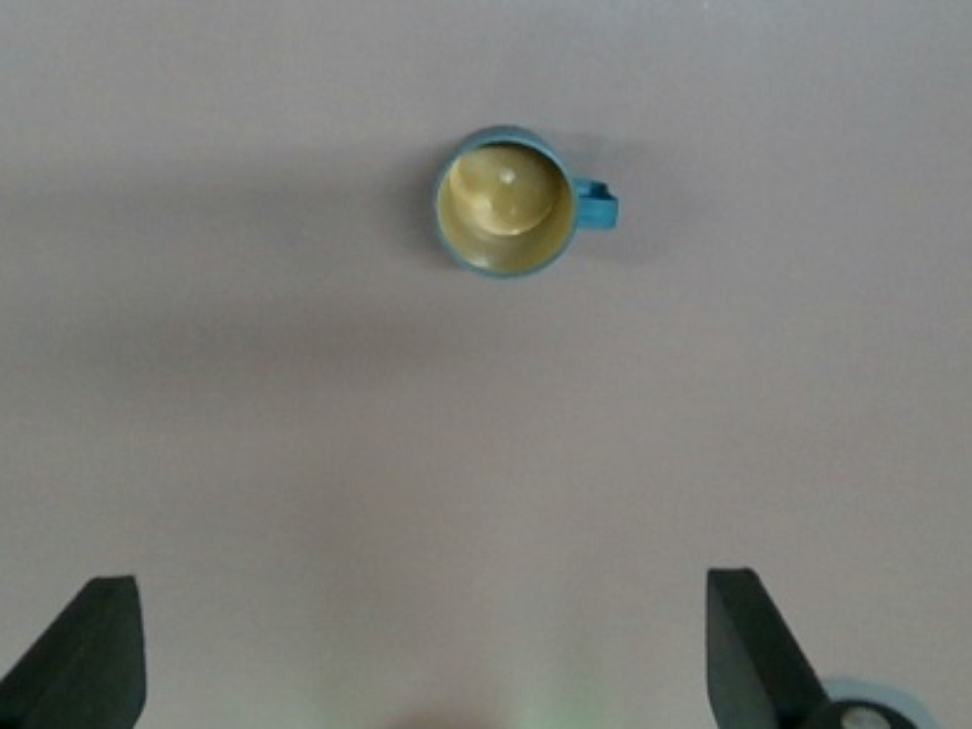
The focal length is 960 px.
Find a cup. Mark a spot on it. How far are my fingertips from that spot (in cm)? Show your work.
Where the fingertips would meet: pixel (425, 589), depth ≈ 16.4 cm
Cup: pixel (513, 206), depth ≈ 62.7 cm
Forward = object depth − fingertip depth = 62.7 − 16.4 = 46.3 cm
Right of the fingertips ≈ 2.7 cm
Down from the fingertips ≈ -8.2 cm
Straight-line distance = √(forward² + right² + down²) = √(46.3² + 2.7² + (-8.2)²) = 47.1 cm
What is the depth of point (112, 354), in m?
0.67
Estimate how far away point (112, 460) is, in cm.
68.6
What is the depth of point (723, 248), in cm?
63.6
